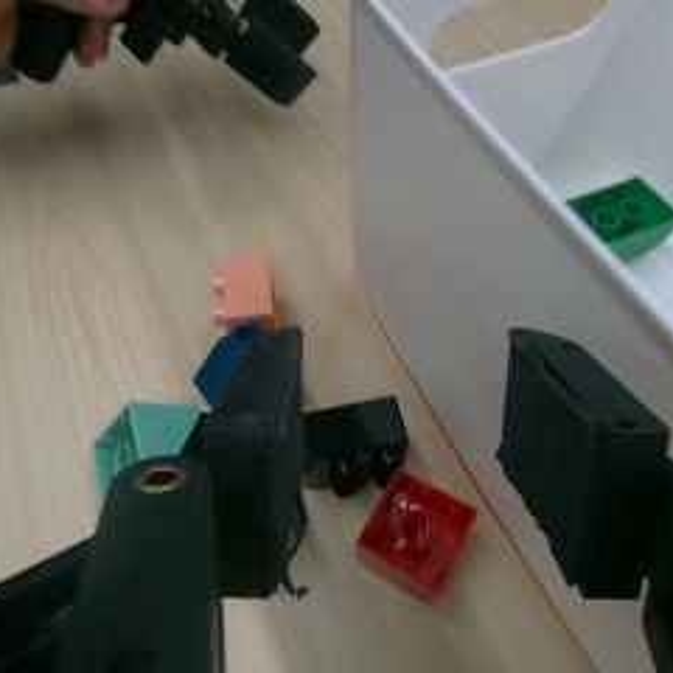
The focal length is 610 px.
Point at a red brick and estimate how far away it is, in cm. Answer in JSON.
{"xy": [419, 531], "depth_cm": 21.4}
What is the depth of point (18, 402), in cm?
25.2
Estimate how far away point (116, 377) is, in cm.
26.0
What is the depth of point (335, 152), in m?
0.341
